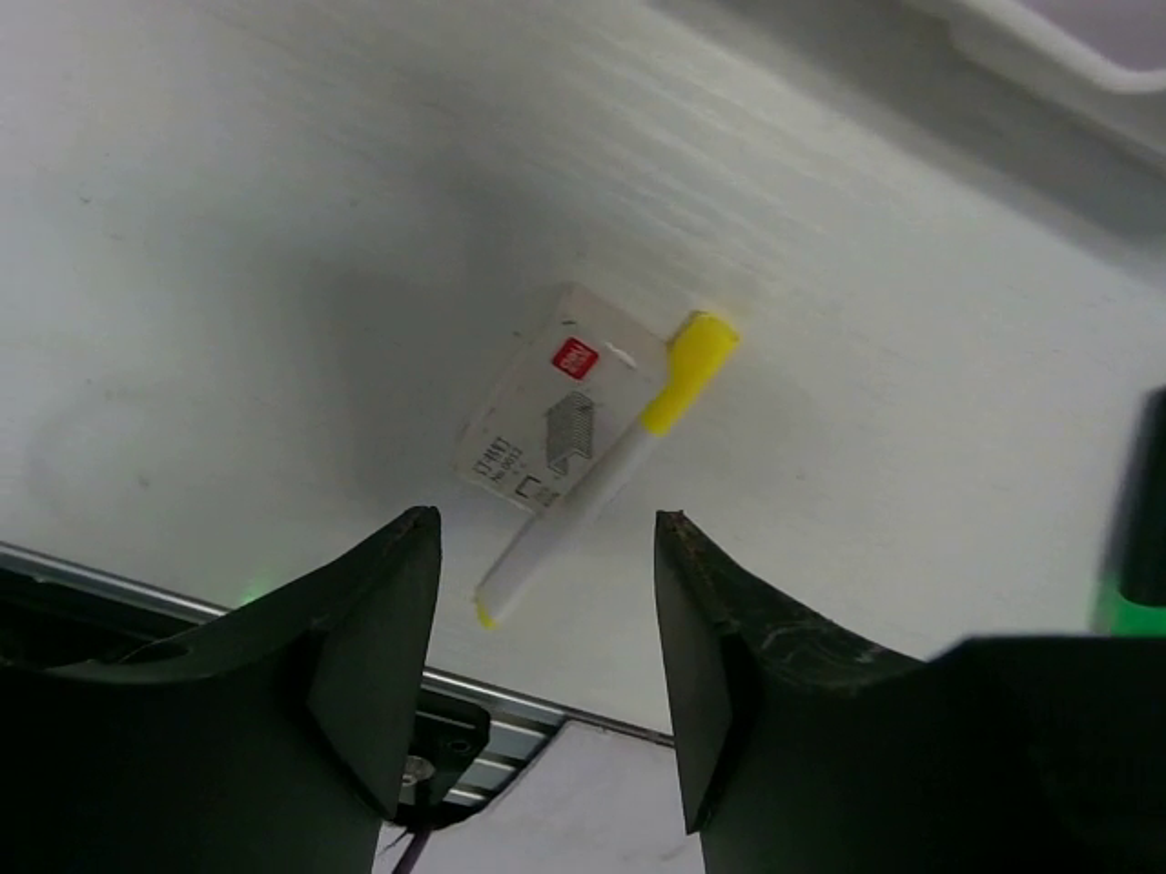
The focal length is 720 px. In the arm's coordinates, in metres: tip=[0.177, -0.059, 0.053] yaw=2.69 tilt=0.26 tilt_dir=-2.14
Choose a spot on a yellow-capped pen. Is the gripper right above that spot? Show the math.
Yellow-capped pen: at (705, 337)
Where the gripper would land: (544, 423)
Offset right in the picture ~ 0.039 m
Offset up in the picture ~ 0.021 m
Picture right, in the arm's axes = (cos(yaw), sin(yaw)) = (cos(2.69), sin(2.69)) = (-0.900, 0.436)
Picture up, in the arm's axes = (-sin(yaw), cos(yaw)) = (-0.436, -0.900)
Move = offset right * picture right + offset up * picture up = 0.039 * (-0.900, 0.436) + 0.021 * (-0.436, -0.900) = (-0.044, -0.002) m
New position = tip + move = (0.177, -0.059) + (-0.044, -0.002) = (0.133, -0.061) m
Distance to move = sqrt((-0.044)**2 + (-0.002)**2) = 0.044 m
Lined up (within 0.02 m)? 0.044 >= 0.02, so no
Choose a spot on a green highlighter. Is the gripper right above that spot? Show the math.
Green highlighter: at (1132, 605)
Where the gripper would land: (544, 423)
Offset right in the picture ~ 0.179 m
Offset up in the picture ~ -0.066 m
Picture right, in the arm's axes = (cos(yaw), sin(yaw)) = (cos(2.69), sin(2.69)) = (-0.900, 0.436)
Picture up, in the arm's axes = (-sin(yaw), cos(yaw)) = (-0.436, -0.900)
Move = offset right * picture right + offset up * picture up = 0.179 * (-0.900, 0.436) + (-0.066) * (-0.436, -0.900) = (-0.132, 0.137) m
New position = tip + move = (0.177, -0.059) + (-0.132, 0.137) = (0.045, 0.078) m
Distance to move = sqrt((-0.132)**2 + 0.137**2) = 0.190 m
Lined up (within 0.02 m)? 0.190 >= 0.02, so no
